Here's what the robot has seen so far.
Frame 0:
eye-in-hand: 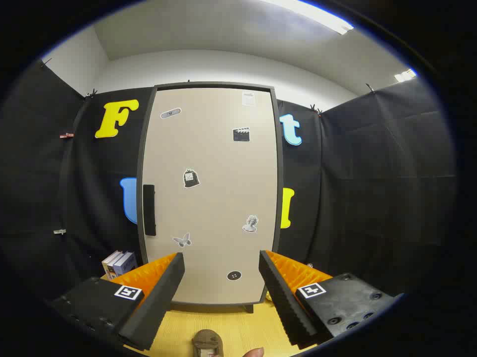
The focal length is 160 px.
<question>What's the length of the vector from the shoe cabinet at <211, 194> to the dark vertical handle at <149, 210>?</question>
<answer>17 cm</answer>
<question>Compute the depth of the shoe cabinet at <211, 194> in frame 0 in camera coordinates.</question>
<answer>40 cm</answer>
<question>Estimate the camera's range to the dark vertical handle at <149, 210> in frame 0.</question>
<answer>36 cm</answer>
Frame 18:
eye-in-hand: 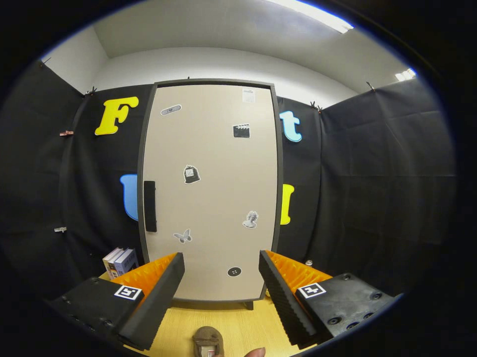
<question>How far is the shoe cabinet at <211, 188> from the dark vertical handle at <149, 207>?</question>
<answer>15 cm</answer>
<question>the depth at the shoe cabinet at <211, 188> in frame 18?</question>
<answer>36 cm</answer>
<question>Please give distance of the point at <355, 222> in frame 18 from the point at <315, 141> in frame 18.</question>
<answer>68 cm</answer>
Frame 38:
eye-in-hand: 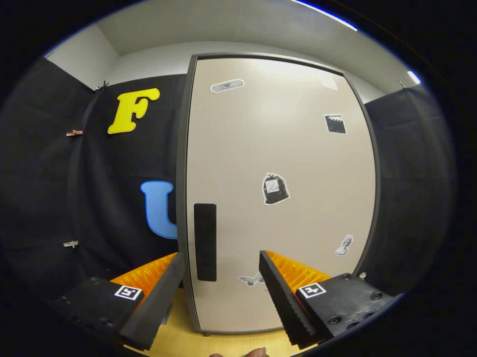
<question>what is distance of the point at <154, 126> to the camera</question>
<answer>69 cm</answer>
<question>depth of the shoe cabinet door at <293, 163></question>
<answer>24 cm</answer>
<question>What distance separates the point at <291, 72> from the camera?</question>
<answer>26 cm</answer>
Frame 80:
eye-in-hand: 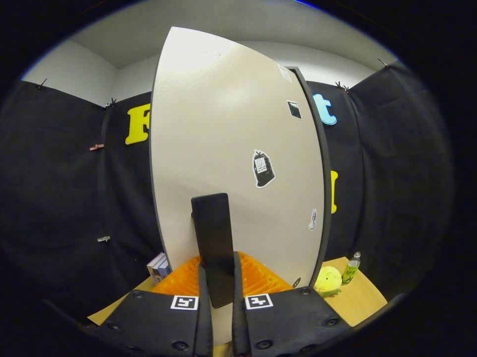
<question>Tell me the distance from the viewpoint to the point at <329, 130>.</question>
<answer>92 cm</answer>
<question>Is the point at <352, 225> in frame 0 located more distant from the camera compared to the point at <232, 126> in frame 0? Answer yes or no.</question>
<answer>Yes</answer>
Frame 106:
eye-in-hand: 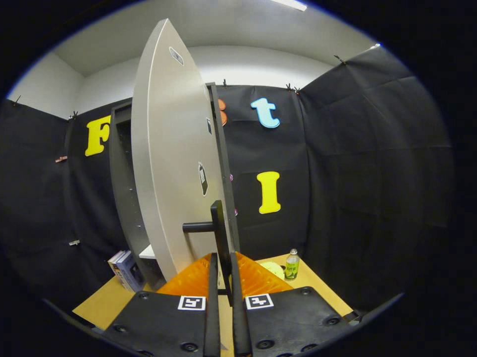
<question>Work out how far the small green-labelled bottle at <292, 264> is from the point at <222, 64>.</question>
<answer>160 cm</answer>
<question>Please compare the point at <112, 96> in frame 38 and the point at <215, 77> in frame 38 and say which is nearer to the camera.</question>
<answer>The point at <215, 77> in frame 38</answer>
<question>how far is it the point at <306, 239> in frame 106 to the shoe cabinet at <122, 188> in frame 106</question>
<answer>130 cm</answer>
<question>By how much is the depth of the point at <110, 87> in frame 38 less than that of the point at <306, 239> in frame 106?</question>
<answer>54 cm</answer>
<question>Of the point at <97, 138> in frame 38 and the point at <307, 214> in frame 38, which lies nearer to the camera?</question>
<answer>The point at <307, 214> in frame 38</answer>
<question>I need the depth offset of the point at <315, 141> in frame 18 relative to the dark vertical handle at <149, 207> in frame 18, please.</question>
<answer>71 cm</answer>
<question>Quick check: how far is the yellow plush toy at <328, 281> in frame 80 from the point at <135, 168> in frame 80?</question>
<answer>117 cm</answer>
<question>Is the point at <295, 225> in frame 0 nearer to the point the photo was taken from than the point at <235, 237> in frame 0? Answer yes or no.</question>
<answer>No</answer>
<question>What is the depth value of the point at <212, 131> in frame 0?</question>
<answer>41 cm</answer>
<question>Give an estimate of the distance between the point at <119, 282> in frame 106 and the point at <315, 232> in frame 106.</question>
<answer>140 cm</answer>
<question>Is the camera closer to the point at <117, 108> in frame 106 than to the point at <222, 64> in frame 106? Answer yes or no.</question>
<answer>Yes</answer>
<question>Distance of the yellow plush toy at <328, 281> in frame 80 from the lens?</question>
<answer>43 cm</answer>
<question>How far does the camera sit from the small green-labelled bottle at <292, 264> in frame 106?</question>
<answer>57 cm</answer>
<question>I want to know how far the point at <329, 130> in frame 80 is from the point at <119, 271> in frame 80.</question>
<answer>183 cm</answer>
